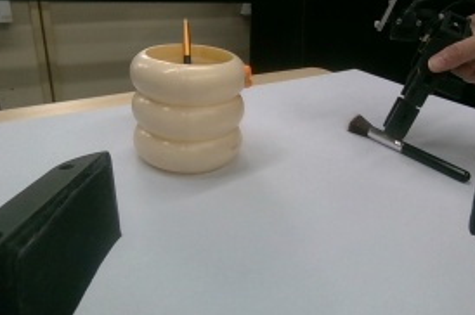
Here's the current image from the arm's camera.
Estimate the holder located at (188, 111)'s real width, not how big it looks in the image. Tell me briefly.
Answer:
Looks like 9.7 centimeters.
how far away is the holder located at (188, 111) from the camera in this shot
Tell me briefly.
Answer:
Roughly 31.1 centimeters from the viewpoint.
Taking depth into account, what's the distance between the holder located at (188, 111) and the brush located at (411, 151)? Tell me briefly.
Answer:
I get 24.8 centimeters.
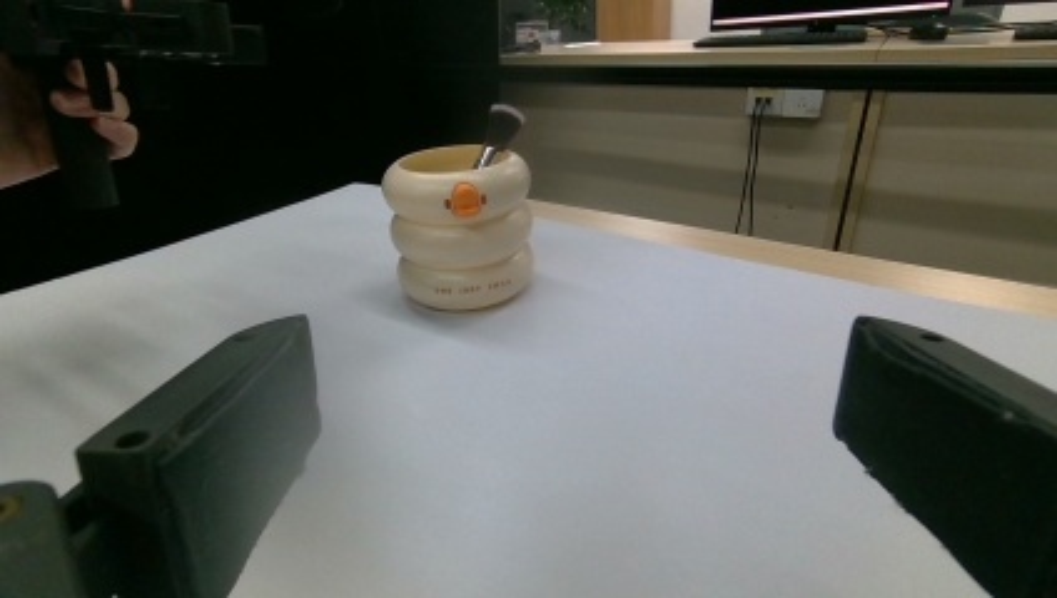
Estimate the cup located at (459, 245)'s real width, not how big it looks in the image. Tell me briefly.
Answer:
Looks like 9.4 centimeters.
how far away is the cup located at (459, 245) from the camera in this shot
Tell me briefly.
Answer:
Roughly 35.2 centimeters from the viewpoint.
